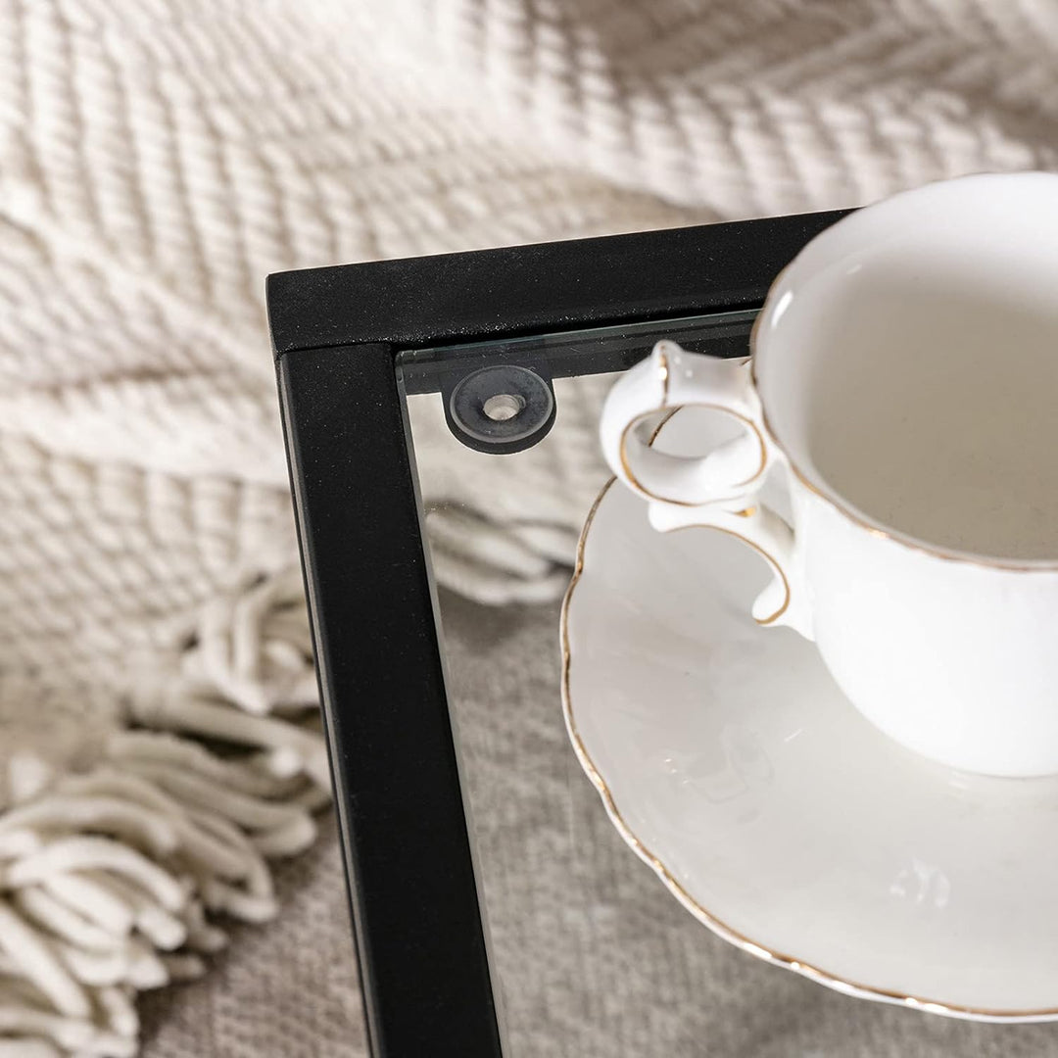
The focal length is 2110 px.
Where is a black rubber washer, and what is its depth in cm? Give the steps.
Location: (501, 428)
Endpoints: (445, 412), (554, 405)
Apparent size = √((554 - 445)² + (412 - 405)²) = 109 px
Physical size ≈ 2.0 cm
Depth = focal length · physical size / apparent size = 2110 · 2.0 / 109 = 38.7 cm
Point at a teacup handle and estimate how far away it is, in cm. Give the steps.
Location: (711, 472)
Endpoints: (642, 361), (810, 637)
Apparent size = √((810 - 642)² + (637 - 361)²) = 323 px
Physical size ≈ 4.6 cm
Depth = focal length · physical size / apparent size = 2110 · 4.6 / 323 = 30.0 cm
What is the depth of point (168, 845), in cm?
50.1
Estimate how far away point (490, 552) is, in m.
0.374
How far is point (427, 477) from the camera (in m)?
0.372
